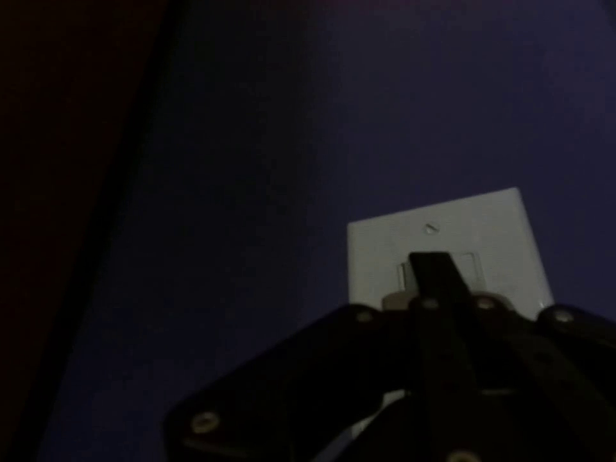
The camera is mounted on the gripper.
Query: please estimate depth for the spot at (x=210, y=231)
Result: 10.1 inches, roughly.
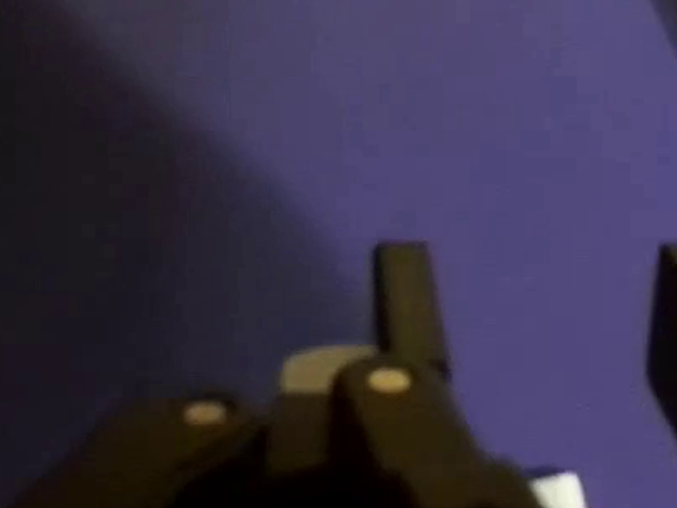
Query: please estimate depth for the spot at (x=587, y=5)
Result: 16.3 inches, roughly.
